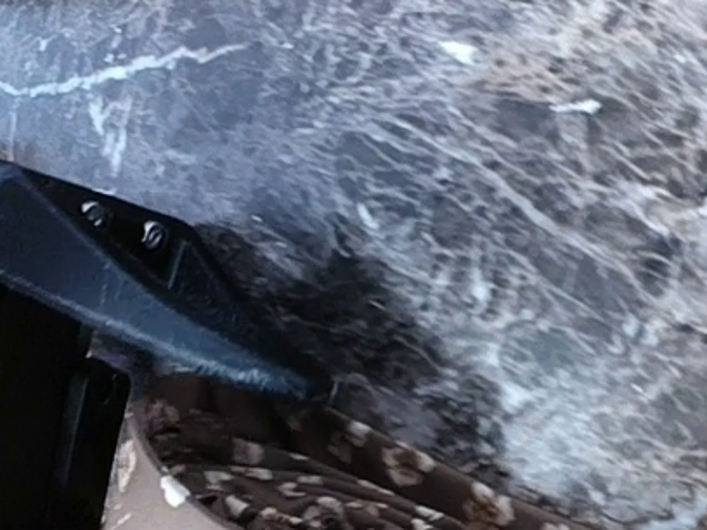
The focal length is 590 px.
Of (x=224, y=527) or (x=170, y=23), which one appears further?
(x=170, y=23)

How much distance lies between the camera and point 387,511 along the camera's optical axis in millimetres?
98

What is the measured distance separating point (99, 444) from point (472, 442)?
11.1 centimetres

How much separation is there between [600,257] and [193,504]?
7.8 centimetres

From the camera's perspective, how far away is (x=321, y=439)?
12.4cm

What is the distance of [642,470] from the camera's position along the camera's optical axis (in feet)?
0.290

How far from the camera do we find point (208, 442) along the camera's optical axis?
0.107 meters

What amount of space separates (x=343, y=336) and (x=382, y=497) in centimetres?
3.9

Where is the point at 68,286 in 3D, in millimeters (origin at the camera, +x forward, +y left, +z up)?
(105, 55, -3)

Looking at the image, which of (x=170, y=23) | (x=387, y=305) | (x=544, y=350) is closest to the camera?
(x=544, y=350)

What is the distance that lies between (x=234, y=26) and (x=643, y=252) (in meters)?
0.130

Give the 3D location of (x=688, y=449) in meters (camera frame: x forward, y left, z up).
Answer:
(0.084, -0.055, -0.030)

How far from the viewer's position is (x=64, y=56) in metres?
0.245

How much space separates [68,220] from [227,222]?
0.055 metres

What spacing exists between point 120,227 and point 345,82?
63mm

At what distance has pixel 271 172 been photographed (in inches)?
5.85

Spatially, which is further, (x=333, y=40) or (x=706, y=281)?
(x=333, y=40)

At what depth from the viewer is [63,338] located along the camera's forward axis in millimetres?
144

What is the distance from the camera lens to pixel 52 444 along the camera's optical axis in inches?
5.79

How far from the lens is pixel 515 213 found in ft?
0.352

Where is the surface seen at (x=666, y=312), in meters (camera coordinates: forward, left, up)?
(0.089, -0.052, -0.007)

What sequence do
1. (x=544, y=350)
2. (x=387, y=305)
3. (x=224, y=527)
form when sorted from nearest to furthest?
(x=224, y=527), (x=544, y=350), (x=387, y=305)
